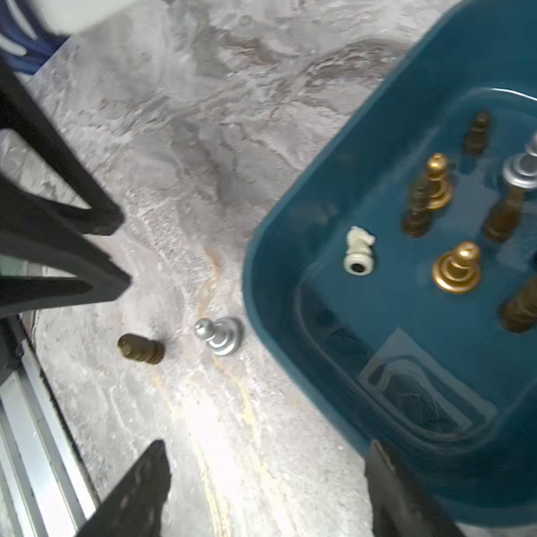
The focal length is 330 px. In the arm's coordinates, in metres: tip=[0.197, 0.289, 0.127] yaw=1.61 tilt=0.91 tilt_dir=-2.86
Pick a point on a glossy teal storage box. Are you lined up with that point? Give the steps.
Glossy teal storage box: at (508, 415)
Spot straight below the gripper: (328, 442)
Gap right in the image ~ 0.096 m
Gap up in the image ~ 0.013 m
Image right, in the arm's axes = (cos(yaw), sin(yaw)) = (cos(1.61), sin(1.61)) = (-0.039, 0.999)
Image up, in the arm's axes = (-sin(yaw), cos(yaw)) = (-0.999, -0.039)
Move = gap right * image right + gap up * image up = 0.096 * (-0.039, 0.999) + 0.013 * (-0.999, -0.039) = (-0.017, 0.095) m
New position = tip + move = (0.197, 0.289) + (-0.017, 0.095) = (0.180, 0.384) m
Length of the move = sqrt((-0.017)**2 + 0.095**2) = 0.097 m
Lined up (within 0.02 m)? 0.097 >= 0.02, so no
